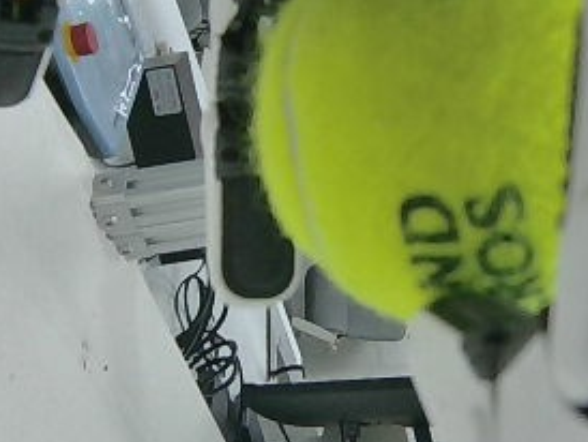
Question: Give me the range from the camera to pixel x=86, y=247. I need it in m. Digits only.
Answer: 0.687

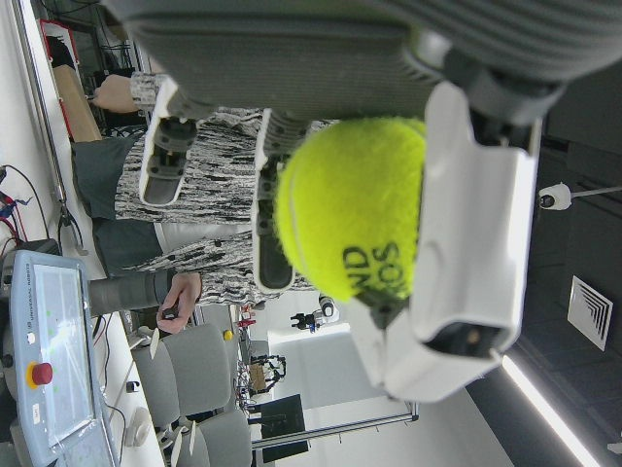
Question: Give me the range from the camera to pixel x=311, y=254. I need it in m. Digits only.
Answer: 0.110

